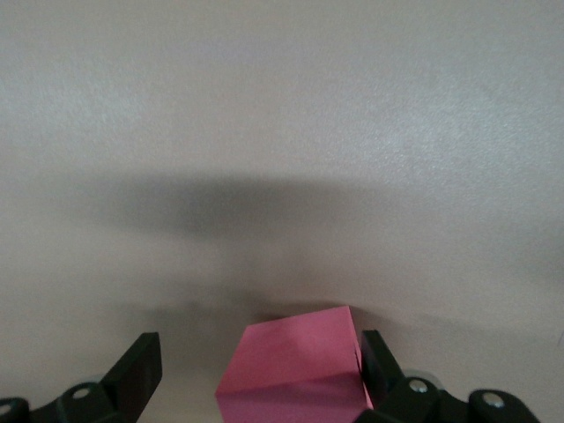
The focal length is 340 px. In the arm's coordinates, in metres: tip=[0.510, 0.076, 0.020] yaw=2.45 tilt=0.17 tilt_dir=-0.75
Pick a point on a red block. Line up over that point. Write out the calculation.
Red block: at (295, 371)
Going straight down, the gripper lands at: (261, 337)
Offset right in the picture ≈ 0.019 m
Offset up in the picture ≈ -0.001 m
Picture right, in the arm's axes = (cos(yaw), sin(yaw)) = (cos(2.45), sin(2.45)) = (-0.770, 0.638)
Picture up, in the arm's axes = (-sin(yaw), cos(yaw)) = (-0.638, -0.770)
Move = offset right × picture right + offset up × picture up = 0.019 × (-0.770, 0.638) + (-0.001) × (-0.638, -0.770) = (-0.014, 0.013) m
Goal = tip + move = (0.510, 0.076) + (-0.014, 0.013) = (0.496, 0.089) m
Distance to move = √((-0.014)² + 0.013²) = 0.019 m
Lined up before moving (within 0.02 m)? 0.019 < 0.02, so yes
